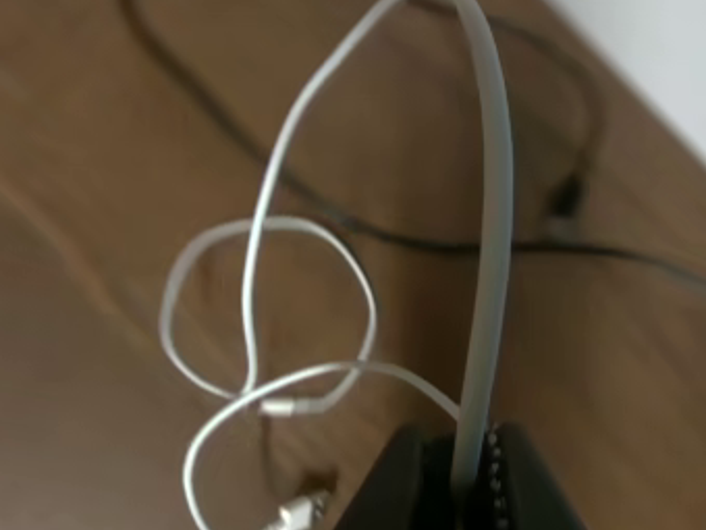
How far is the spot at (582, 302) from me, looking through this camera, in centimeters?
40.8
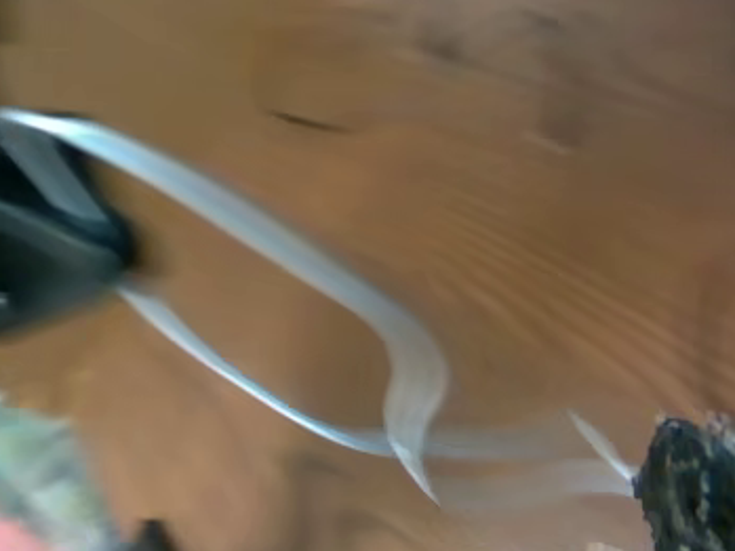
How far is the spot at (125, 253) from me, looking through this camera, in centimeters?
19.5
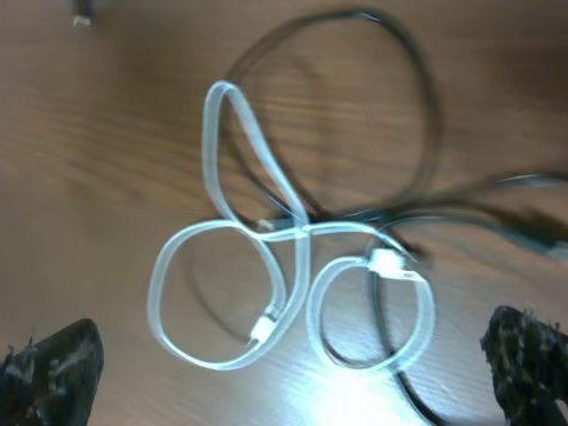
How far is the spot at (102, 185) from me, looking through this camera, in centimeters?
34.1
